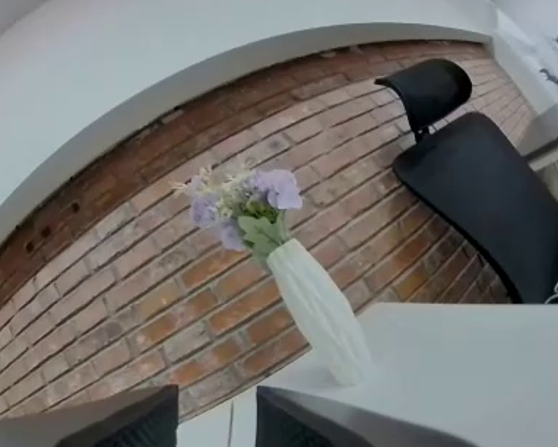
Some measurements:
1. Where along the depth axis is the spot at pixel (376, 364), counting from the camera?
Approximately 281 mm
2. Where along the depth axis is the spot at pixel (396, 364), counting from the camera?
Approximately 258 mm
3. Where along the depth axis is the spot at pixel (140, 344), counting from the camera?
Approximately 374 mm
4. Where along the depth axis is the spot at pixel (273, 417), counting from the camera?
Approximately 73 mm
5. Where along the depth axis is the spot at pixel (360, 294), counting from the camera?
Approximately 512 mm
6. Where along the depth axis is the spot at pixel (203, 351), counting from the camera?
Approximately 400 mm
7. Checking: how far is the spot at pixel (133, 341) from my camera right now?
Approximately 372 mm
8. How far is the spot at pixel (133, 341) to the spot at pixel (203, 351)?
Approximately 170 mm
